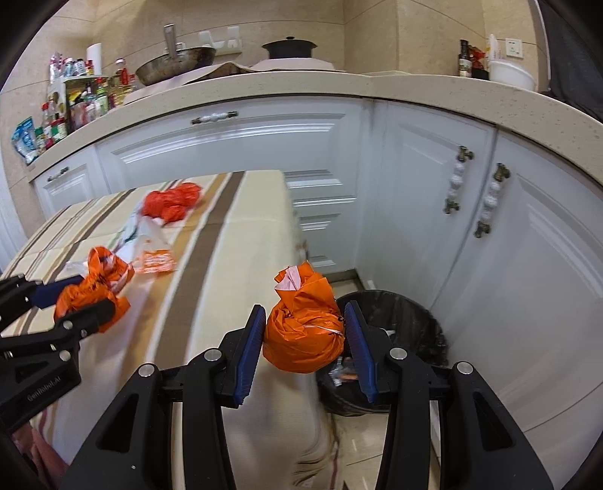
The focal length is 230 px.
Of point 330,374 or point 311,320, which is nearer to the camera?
point 311,320

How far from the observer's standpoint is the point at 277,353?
10.2 centimetres

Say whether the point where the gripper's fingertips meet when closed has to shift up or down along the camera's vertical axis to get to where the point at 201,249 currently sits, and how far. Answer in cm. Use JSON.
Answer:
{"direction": "up", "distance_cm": 4.1}

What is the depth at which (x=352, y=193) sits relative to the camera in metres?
0.704

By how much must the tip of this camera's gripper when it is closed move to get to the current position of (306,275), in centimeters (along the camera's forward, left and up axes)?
(0.3, 0.0, 2.4)

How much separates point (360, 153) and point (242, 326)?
2.000 feet

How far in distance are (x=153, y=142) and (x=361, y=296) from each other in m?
0.661

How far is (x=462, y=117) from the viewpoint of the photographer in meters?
0.260

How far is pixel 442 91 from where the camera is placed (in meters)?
0.258

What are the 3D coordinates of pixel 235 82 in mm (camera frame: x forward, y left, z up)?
(421, 163, 403)

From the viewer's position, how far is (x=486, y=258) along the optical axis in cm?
28.2

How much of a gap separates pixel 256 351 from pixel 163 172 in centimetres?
63.3

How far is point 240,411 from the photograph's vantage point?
0.115 metres

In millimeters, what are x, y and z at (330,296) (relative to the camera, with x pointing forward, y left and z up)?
(121, -14, -23)

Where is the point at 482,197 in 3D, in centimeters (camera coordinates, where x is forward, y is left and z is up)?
(27.1, -27.4, 8.6)

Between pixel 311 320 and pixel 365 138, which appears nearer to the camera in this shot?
pixel 311 320

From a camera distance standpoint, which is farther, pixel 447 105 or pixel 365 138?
pixel 365 138

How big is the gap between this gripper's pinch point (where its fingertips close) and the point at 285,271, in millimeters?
29

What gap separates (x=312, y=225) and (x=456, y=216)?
0.479 m

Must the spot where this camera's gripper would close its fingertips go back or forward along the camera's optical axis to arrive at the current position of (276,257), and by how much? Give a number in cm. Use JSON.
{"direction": "forward", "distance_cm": 10.2}

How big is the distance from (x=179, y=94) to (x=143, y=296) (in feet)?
1.641

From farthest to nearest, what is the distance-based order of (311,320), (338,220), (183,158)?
(338,220), (183,158), (311,320)

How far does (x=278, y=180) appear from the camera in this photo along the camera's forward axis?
40.2 cm

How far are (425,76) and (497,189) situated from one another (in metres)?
0.241

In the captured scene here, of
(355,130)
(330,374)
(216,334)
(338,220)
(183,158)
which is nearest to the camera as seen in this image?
(216,334)

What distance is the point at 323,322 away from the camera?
0.354 feet

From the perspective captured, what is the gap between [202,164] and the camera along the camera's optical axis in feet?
1.802
